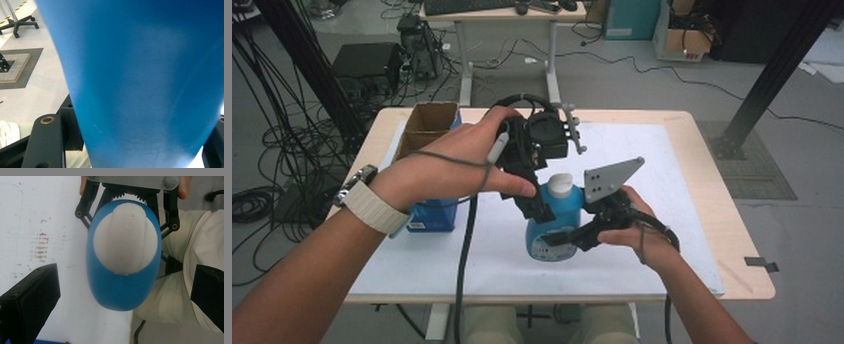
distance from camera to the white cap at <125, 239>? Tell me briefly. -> Its depth is about 73 mm.
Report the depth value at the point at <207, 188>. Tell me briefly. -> Close to 1014 mm.
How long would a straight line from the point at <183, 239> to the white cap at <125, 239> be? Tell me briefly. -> About 472 mm.
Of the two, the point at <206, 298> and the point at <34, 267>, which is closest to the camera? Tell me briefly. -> Looks like the point at <206, 298>.
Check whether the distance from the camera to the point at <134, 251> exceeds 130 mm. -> no
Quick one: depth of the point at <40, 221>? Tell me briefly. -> It's roughly 374 mm from the lens.
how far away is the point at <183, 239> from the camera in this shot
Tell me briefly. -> Estimated at 486 mm.
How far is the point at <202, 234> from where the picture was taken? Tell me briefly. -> It's roughly 446 mm from the lens.
